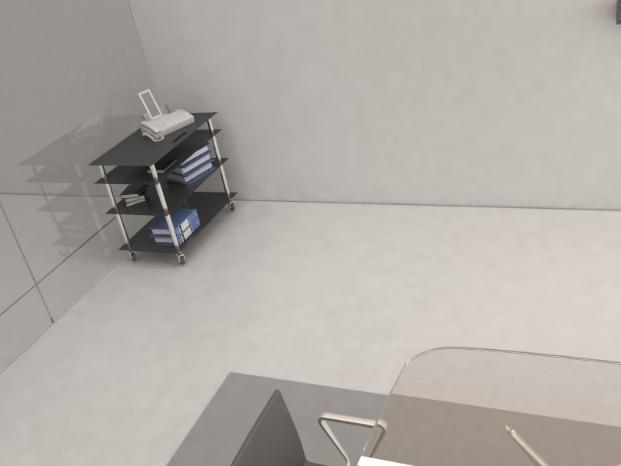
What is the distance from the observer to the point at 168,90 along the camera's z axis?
18.9 ft

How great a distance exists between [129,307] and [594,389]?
3.29m

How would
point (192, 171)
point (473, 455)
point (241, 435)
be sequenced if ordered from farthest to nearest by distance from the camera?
point (192, 171), point (241, 435), point (473, 455)

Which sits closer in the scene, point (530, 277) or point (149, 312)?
point (530, 277)

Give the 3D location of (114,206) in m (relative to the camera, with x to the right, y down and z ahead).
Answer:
(-1.48, -0.20, 5.19)

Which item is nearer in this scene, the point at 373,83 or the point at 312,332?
the point at 312,332

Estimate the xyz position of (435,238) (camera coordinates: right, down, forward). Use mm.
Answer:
(894, 37, 4955)

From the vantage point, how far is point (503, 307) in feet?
13.6

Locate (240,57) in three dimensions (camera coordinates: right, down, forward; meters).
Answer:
(-0.54, -1.35, 5.34)

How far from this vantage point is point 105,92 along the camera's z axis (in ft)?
17.1

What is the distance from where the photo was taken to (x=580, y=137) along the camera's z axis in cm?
471

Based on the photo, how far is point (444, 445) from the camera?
2362mm

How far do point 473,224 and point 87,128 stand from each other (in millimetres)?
2901

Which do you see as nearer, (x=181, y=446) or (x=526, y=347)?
(x=181, y=446)

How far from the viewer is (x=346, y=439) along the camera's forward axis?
3.42 meters

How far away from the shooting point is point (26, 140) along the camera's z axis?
4531 mm

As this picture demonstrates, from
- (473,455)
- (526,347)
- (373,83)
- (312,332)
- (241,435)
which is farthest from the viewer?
(373,83)

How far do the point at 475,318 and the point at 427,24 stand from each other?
2.00 m

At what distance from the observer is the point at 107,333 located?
15.1 feet

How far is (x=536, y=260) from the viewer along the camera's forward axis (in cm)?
450

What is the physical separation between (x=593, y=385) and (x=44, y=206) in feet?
12.0

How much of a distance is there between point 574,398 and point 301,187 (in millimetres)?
3589

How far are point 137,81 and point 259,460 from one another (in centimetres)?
391
